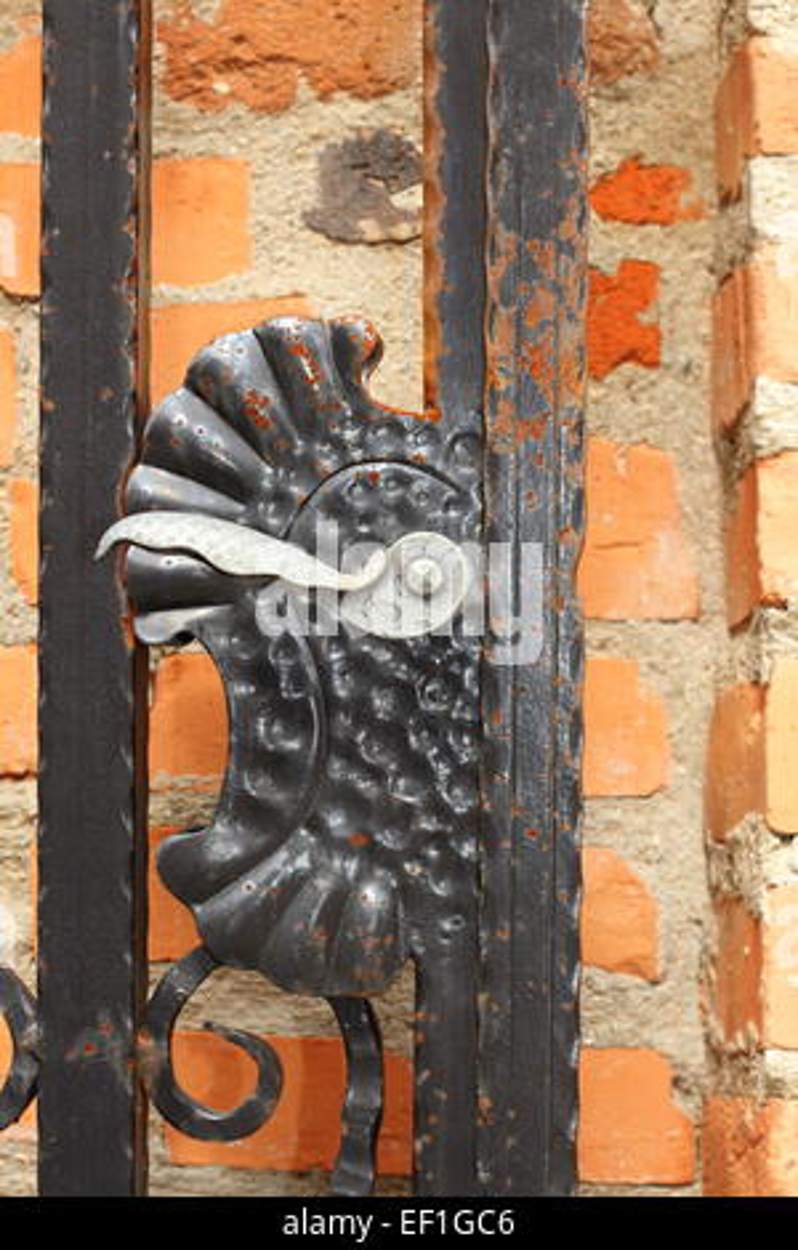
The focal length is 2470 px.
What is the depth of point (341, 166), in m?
1.422
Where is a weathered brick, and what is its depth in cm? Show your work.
Location: (293, 1110)
Edge pixels: (182, 1083), (410, 1121)
Apparent size = √((410 - 182)² + (1121 - 1083)²) = 231 px
True size ≈ 13.0 cm
Depth = focal length × true size / apparent size = 2470 × 13.0 / 231 = 139.0 cm
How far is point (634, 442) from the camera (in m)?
1.395
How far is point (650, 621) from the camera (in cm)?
139.3
